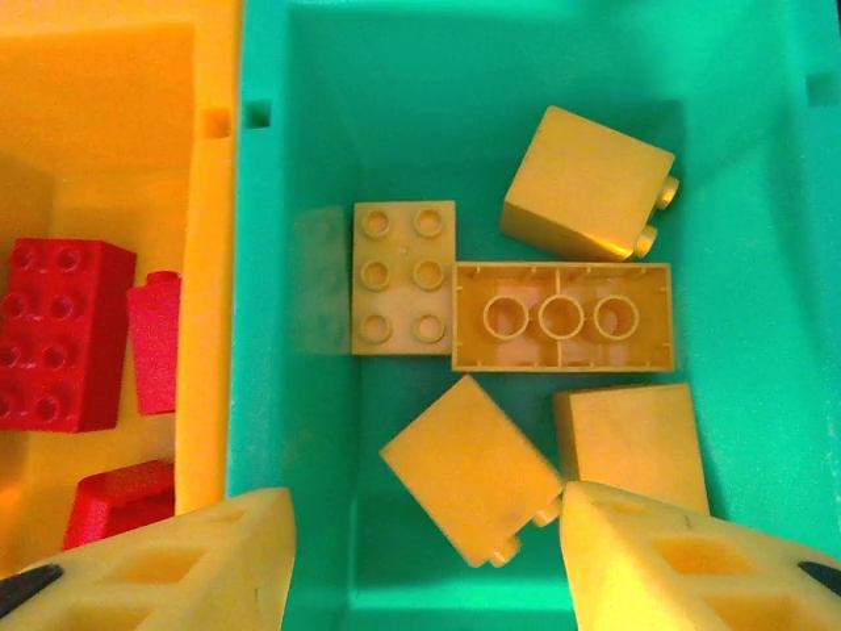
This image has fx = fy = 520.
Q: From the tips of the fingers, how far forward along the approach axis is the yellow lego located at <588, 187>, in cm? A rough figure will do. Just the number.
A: 8
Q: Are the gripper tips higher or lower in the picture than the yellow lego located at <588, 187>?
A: lower
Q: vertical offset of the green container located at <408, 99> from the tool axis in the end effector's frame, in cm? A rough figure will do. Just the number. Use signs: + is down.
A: -7
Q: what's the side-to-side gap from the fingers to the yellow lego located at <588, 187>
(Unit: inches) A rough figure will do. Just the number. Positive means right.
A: 2
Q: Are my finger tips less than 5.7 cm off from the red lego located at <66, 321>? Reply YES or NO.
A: NO
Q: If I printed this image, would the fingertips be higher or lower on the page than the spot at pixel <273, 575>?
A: higher
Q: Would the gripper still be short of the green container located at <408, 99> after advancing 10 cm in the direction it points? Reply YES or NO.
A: NO
